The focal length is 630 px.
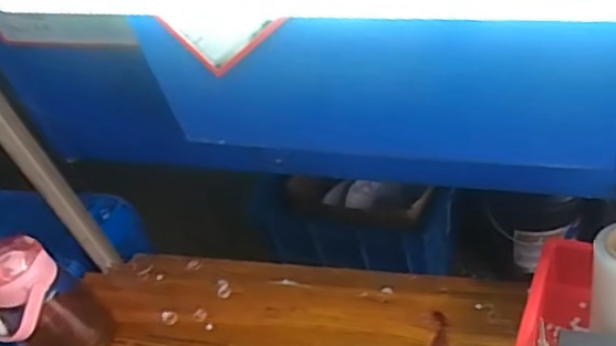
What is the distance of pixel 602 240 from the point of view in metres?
0.698

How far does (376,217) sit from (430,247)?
167mm

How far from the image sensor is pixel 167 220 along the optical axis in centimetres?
163.7

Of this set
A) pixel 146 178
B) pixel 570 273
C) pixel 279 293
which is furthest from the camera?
pixel 146 178

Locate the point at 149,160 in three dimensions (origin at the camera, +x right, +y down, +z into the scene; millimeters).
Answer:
(-327, -17, 1469)

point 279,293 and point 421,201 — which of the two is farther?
point 421,201

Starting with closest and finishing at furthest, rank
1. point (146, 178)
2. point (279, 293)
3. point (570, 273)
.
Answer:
point (570, 273) → point (279, 293) → point (146, 178)

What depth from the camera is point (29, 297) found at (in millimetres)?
895

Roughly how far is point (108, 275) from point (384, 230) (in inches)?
30.30

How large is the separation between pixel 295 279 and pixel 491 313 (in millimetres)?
315

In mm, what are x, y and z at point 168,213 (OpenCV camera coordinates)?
(-327, 109, 1639)

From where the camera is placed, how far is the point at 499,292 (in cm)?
88.2

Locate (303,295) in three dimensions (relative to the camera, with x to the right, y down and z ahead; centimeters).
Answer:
(-0.3, 19.0, 96.8)

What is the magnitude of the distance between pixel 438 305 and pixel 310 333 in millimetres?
192

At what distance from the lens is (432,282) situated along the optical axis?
36.62 inches

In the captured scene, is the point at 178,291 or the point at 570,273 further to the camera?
the point at 178,291

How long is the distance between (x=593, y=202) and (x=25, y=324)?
1.313m

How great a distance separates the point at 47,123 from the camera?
4.323 feet

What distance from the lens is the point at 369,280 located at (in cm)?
96.5

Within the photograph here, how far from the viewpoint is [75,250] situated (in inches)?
43.75

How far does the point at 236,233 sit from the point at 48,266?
31.91 inches

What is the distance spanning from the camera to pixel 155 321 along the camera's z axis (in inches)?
39.88

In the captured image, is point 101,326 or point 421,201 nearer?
point 101,326
